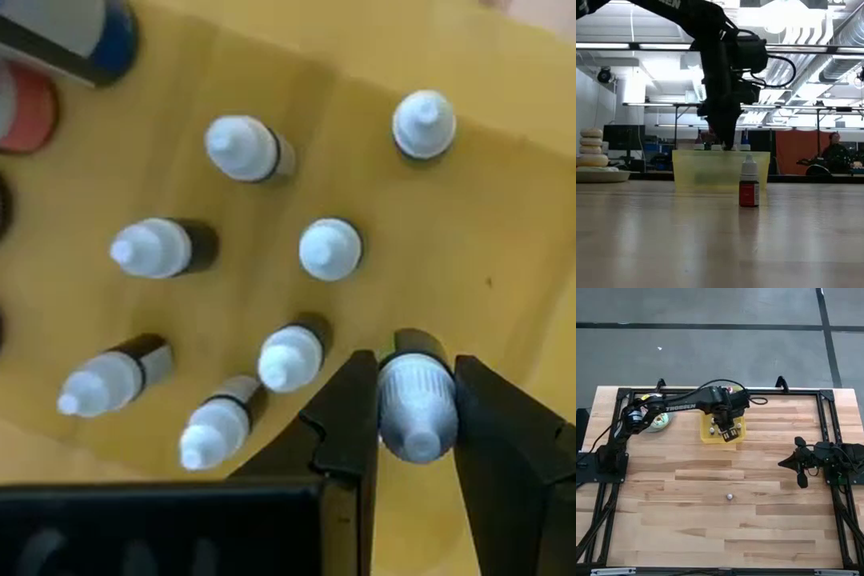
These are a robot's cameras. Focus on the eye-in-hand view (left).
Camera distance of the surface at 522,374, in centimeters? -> 17 centimeters
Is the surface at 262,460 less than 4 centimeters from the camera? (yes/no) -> no
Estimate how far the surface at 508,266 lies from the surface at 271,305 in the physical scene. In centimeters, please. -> 8 centimeters
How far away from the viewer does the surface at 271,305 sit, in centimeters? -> 19 centimeters
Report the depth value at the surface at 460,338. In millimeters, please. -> 177 millimeters
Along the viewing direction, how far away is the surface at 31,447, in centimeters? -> 22 centimeters
